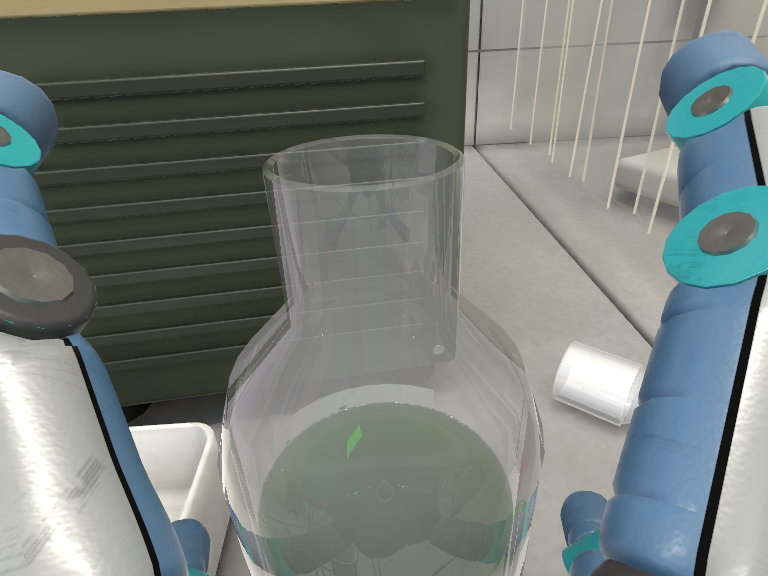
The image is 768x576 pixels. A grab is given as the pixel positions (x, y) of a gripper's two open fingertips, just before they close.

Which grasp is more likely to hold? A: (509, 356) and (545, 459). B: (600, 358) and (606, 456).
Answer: B

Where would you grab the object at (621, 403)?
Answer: [[527, 383], [658, 433]]

